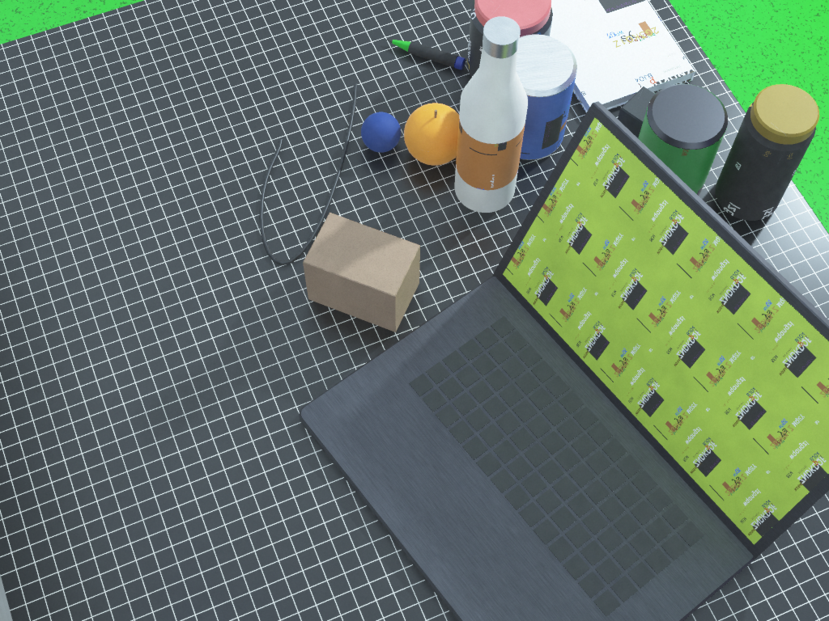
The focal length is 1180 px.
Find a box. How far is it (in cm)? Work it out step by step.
Position in the image: (362, 272)
Opposite edges: (309, 251), (415, 291)
Size in pixels = √((415 − 309)² + (291 − 251)²) = 113 px
True size ≈ 10.6 cm
Distance = focal length × true size ÷ size in pixels = 1180 × 10.6 ÷ 113 = 110.7 cm
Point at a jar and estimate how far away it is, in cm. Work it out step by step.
Position in the image: (767, 151)
Opposite edges: (736, 137), (797, 167)
Size in pixels = √((797 − 736)² + (167 − 137)²) = 68 px
True size ≈ 6.1 cm
Distance = focal length × true size ÷ size in pixels = 1180 × 6.1 ÷ 68 = 105.9 cm
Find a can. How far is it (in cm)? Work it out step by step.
Position in the image: (545, 92)
Opposite edges: (546, 35), (546, 156)
Size in pixels = 156 − 35 = 121 px
True size ≈ 12.1 cm
Distance = focal length × true size ÷ size in pixels = 1180 × 12.1 ÷ 121 = 118.0 cm
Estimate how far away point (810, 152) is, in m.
2.02
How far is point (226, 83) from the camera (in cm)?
122.6
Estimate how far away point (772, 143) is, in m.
1.04
